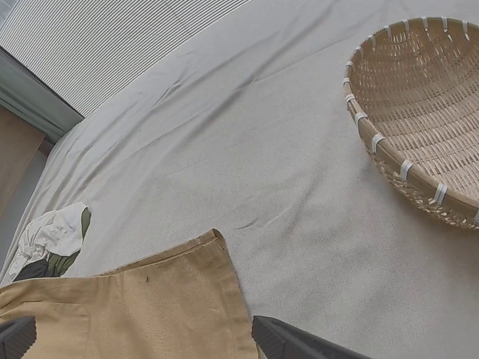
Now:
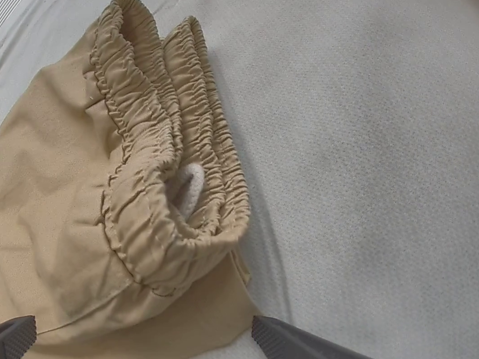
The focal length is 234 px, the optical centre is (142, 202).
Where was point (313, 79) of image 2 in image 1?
[332, 321]
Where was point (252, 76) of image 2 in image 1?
[302, 309]
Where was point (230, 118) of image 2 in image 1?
hidden
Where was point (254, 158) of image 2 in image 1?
hidden
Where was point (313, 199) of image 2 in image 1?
out of view
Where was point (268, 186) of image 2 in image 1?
out of view
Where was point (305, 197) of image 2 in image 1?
out of view
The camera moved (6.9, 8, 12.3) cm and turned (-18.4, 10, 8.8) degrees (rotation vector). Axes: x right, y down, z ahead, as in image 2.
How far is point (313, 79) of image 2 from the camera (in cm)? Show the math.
Same point in image 1: (332, 321)
Lens distortion: too large to triangulate
Depth by eye ≈ 8.7 cm
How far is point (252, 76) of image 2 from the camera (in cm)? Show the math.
Same point in image 1: (302, 309)
Lens distortion: too large to triangulate
Depth by eye ≈ 10.7 cm
